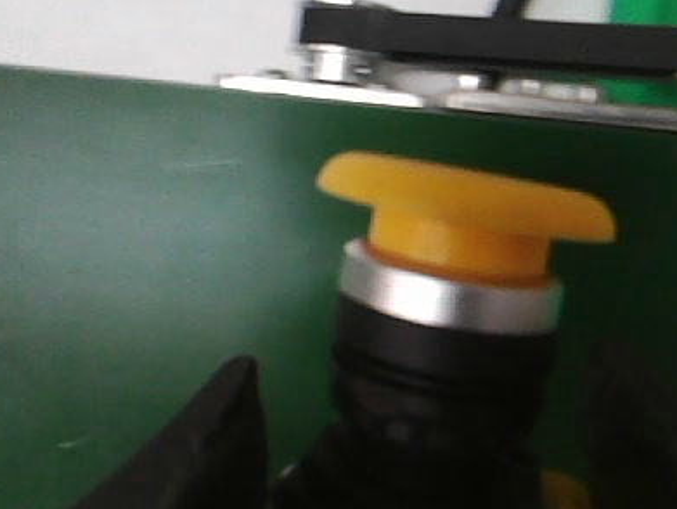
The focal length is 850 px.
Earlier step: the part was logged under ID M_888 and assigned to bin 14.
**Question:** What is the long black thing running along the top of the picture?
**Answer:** It looks like a black bar or rail held up by metal mounts.

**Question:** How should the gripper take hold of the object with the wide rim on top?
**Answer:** Close the fingers around its sides below the rim, and keep it upright while lifting.

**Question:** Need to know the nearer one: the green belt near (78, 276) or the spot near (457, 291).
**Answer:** the spot near (457, 291)

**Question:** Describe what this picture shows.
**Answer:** A blurry close-up shows a black cylindrical part with a silver ring and a flared yellow-orange top in front of a dark green surface, with a black bar on metal mounts behind it.

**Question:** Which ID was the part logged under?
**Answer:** The part was logged under ID M_888.

